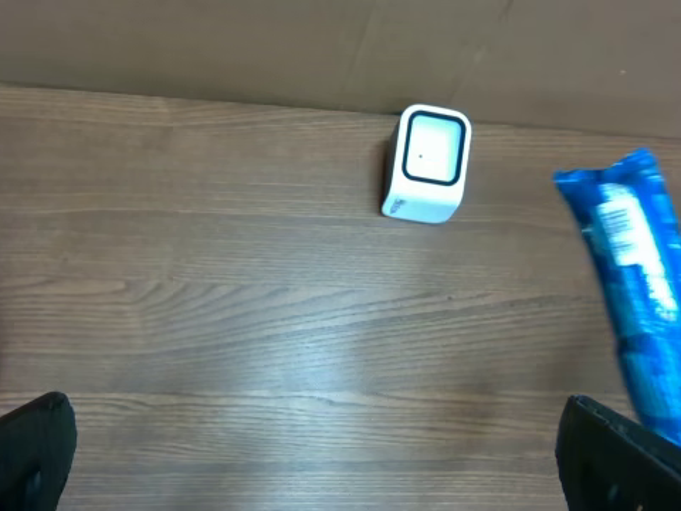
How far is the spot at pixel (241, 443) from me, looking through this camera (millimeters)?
483
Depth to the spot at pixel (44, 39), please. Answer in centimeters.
51.1
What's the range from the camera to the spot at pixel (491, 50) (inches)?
22.0
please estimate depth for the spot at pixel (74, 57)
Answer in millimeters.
537
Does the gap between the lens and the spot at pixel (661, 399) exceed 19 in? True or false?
false
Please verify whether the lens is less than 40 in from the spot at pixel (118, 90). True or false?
true
